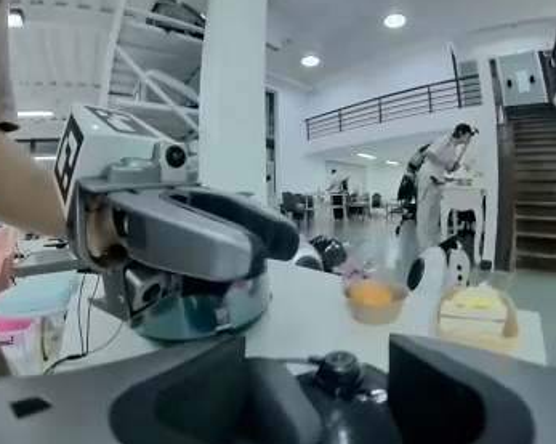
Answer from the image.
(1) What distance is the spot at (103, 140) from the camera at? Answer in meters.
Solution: 0.15
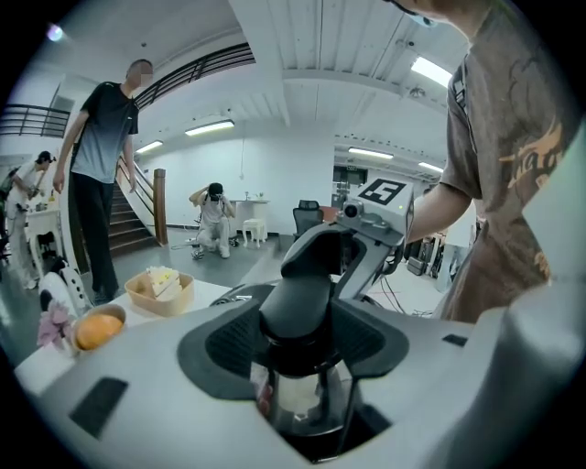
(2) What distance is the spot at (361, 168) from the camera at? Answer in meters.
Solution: 4.45
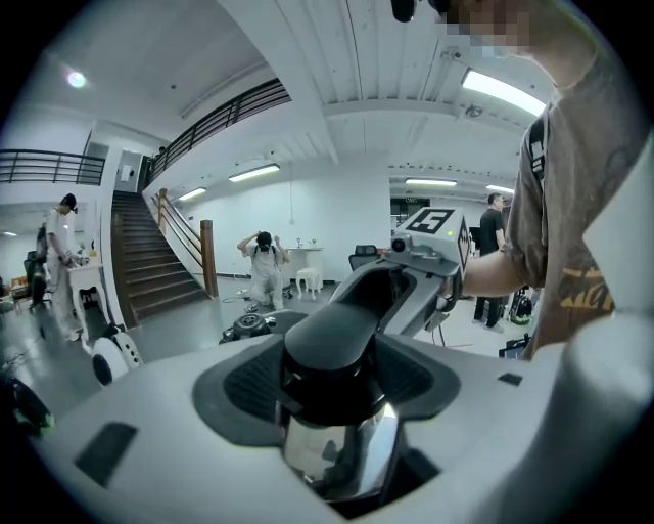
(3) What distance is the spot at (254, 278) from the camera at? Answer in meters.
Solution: 1.89
